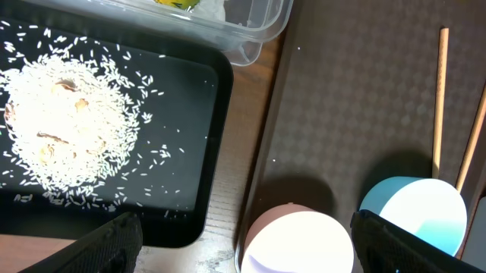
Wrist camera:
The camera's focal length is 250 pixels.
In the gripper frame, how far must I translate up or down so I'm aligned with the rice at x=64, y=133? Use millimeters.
down: 27 mm
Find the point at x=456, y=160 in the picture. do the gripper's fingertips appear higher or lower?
lower
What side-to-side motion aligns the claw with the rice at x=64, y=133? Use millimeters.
left: 172 mm
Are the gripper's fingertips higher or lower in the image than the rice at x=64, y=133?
lower
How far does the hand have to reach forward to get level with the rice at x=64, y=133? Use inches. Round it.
6 in
